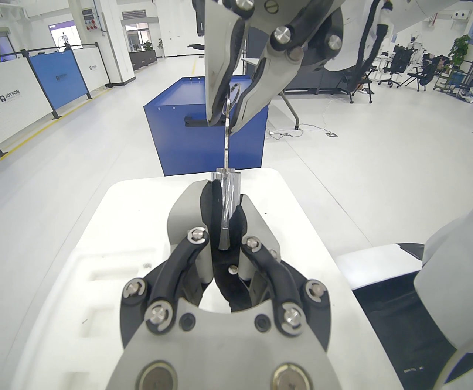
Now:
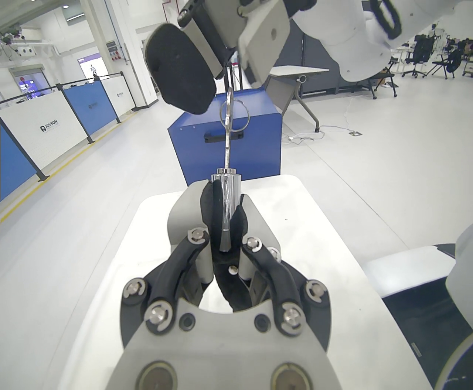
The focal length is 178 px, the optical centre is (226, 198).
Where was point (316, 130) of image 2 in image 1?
[296, 128]
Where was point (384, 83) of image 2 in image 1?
[361, 89]
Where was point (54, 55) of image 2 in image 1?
[22, 19]
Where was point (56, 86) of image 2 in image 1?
[21, 52]
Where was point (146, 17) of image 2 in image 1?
out of view
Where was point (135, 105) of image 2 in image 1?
[109, 81]
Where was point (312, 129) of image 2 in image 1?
[292, 126]
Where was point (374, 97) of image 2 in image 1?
[351, 101]
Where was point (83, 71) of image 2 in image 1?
[53, 38]
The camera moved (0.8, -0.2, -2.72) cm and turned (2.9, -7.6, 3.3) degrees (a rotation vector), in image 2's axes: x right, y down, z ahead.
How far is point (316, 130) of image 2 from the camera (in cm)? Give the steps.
In image 1: (296, 128)
Lens distortion: small
With the camera's turn undone = (296, 128) rotated by (-2.9, 7.6, -3.3) degrees = (319, 130)
Disparity in x = 319 - 316 = 3 px, too small to triangulate
Depth ~ 235.4 cm
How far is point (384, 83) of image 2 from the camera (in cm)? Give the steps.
In image 1: (361, 89)
Lens distortion: too large to triangulate
Depth ~ 373.3 cm
